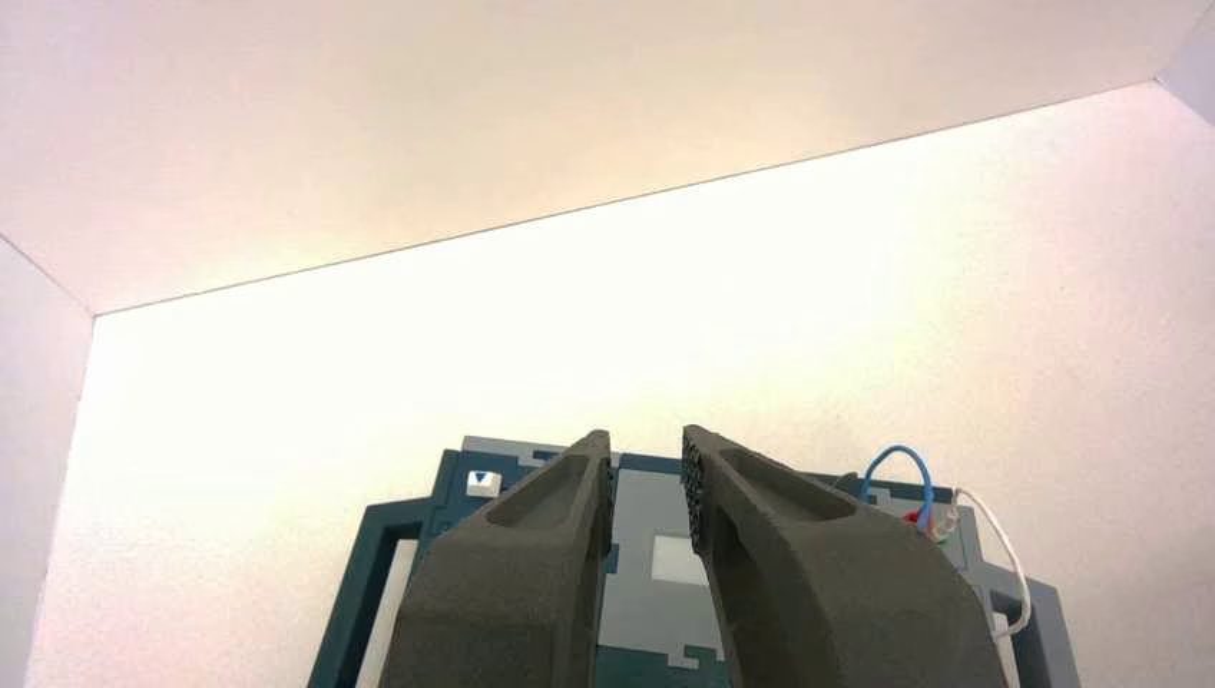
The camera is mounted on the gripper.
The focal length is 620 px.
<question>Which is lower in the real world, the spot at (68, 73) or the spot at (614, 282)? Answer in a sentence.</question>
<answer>The spot at (614, 282) is lower.</answer>
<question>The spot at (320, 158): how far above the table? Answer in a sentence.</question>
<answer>It's 11.4 cm up.</answer>
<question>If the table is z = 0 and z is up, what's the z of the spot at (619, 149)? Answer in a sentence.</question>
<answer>It's 6.2 cm up.</answer>
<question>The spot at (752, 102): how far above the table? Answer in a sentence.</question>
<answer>Its height is 8.5 cm.</answer>
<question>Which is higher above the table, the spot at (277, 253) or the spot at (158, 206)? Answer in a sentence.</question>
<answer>The spot at (158, 206) is higher.</answer>
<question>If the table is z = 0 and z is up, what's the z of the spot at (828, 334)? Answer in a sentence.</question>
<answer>Its height is 0.0 cm.</answer>
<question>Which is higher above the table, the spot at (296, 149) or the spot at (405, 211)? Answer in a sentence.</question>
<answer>It's the spot at (296, 149).</answer>
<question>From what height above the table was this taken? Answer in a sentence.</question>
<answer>The camera is at 44.7 cm.</answer>
